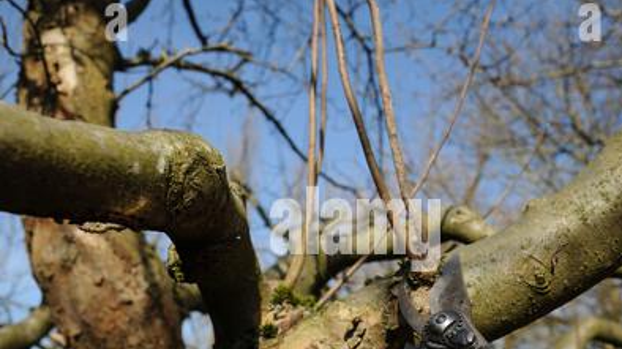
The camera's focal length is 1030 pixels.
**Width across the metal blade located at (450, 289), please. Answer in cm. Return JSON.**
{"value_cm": 2.3}

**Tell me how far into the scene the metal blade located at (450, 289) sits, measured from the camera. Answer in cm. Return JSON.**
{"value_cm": 66.7}

